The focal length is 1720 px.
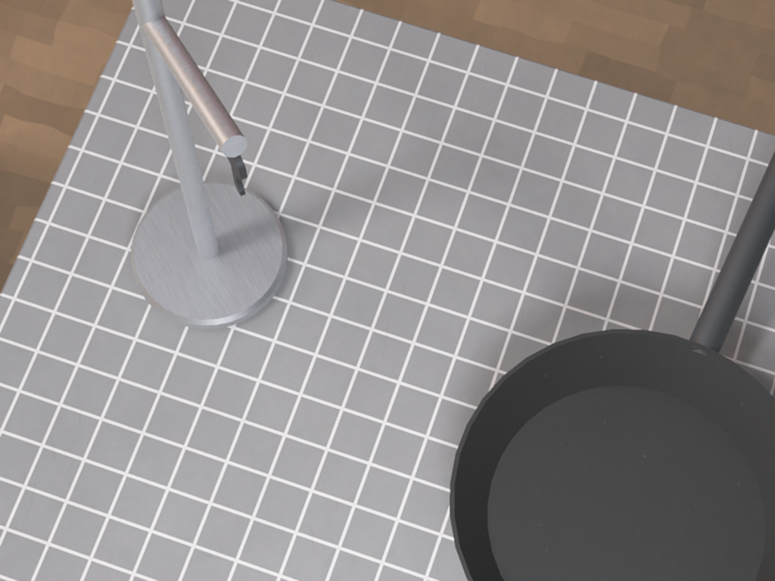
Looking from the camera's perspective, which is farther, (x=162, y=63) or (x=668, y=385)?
(x=668, y=385)

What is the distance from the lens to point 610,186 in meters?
1.242

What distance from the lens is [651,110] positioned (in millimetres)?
1264

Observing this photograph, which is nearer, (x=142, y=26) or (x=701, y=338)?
(x=142, y=26)

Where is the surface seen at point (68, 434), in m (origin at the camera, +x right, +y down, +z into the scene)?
(-0.218, 0.098, 1.174)

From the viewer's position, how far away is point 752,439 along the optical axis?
1157 millimetres

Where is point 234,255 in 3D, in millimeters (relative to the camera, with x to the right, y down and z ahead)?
(-108, -25, 1207)

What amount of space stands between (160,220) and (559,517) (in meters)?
0.347

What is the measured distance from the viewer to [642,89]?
6.400 ft

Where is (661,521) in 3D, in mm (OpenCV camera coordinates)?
(183, 154, 1149)

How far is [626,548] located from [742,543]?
0.254 ft

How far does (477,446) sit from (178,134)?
29.3cm

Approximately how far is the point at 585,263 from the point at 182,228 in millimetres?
286

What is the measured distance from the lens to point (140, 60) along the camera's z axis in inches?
50.33

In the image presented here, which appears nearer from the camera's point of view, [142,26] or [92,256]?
[142,26]

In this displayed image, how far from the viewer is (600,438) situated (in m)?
1.170

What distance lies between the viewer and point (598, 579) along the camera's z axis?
3.722ft

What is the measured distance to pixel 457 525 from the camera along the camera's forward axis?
1.108m

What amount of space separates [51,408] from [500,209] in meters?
0.346

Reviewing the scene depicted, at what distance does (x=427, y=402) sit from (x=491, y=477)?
2.72 inches

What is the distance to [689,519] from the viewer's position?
1149 millimetres
